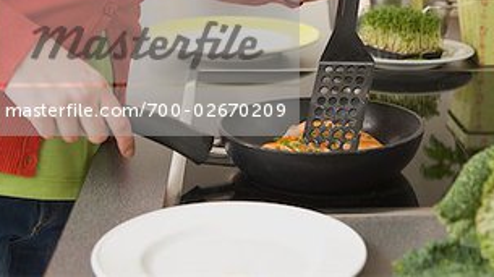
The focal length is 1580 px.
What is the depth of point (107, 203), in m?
1.76
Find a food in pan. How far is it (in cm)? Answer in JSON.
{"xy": [302, 146], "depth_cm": 183.1}
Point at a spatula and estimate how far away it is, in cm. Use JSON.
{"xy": [342, 67], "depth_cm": 189.9}
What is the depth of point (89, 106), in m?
1.71
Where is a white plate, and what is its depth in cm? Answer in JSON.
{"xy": [250, 28], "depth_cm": 262.4}
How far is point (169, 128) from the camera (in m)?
1.79
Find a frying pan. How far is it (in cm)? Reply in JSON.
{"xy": [303, 164], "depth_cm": 174.4}
